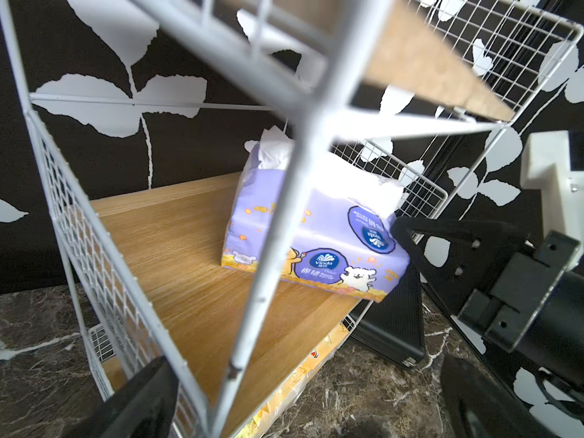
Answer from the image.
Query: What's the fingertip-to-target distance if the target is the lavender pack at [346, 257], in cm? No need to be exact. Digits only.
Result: 11
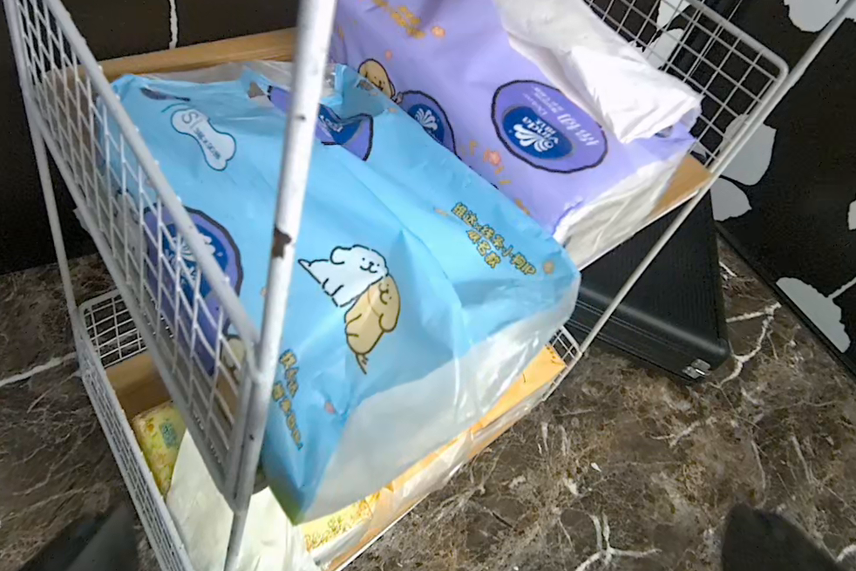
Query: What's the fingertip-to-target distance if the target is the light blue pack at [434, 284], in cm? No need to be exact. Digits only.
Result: 7
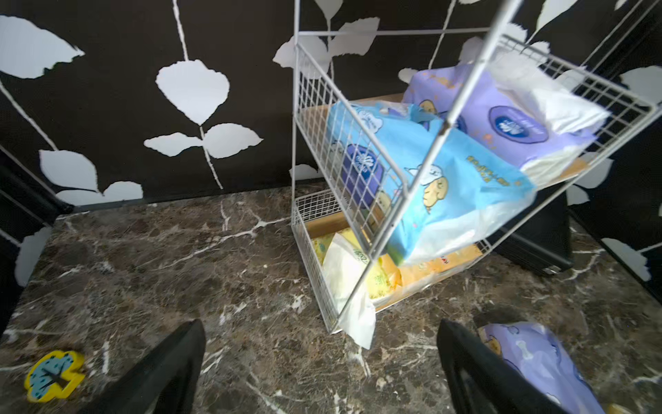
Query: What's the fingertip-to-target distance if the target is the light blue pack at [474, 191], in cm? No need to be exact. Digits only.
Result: 12
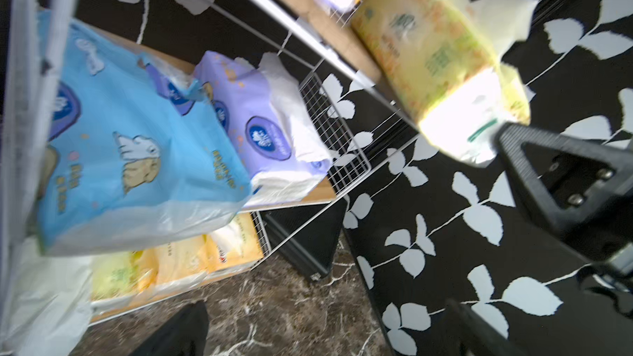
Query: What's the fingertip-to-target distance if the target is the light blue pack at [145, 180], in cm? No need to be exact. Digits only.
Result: 13
